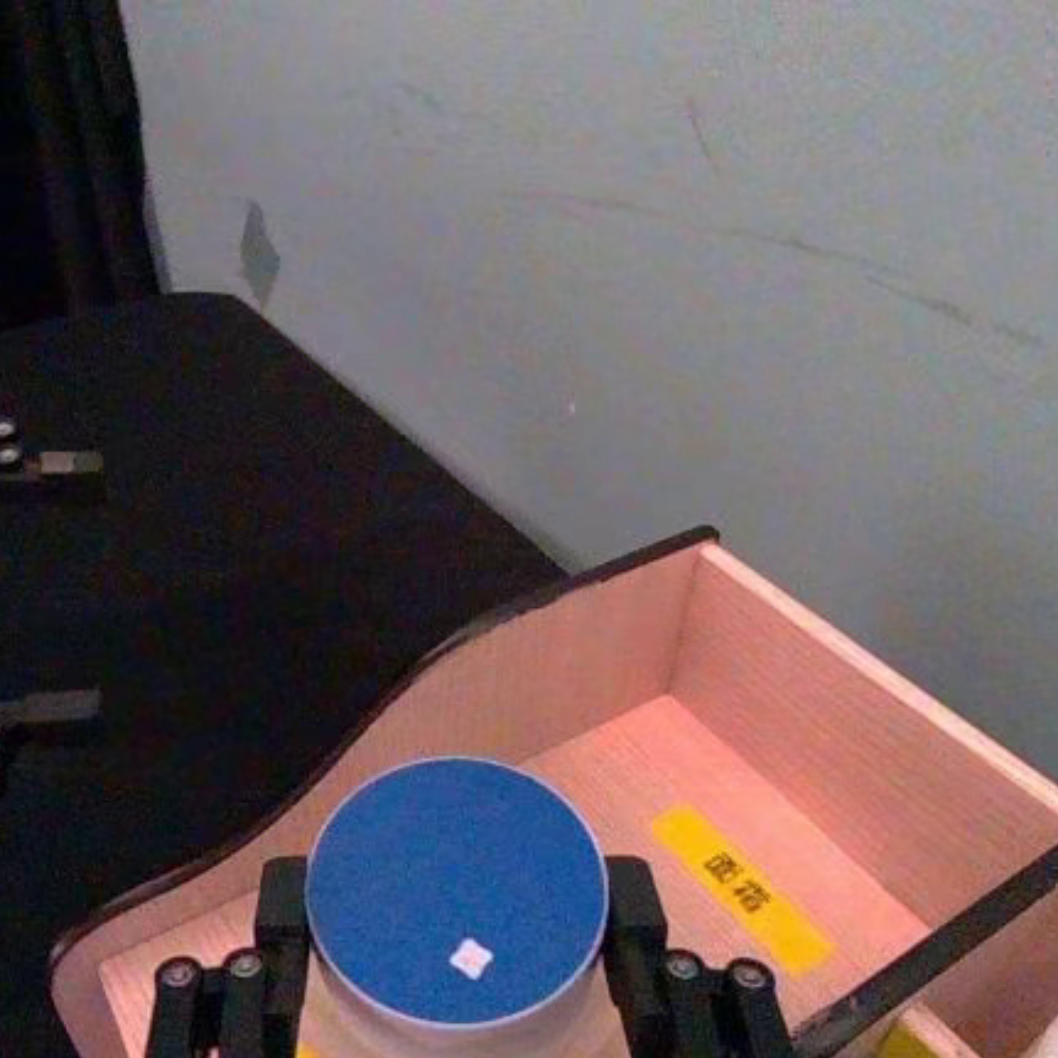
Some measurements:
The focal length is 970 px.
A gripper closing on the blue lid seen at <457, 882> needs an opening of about 5 cm.
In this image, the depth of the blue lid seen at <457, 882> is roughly 15 cm.
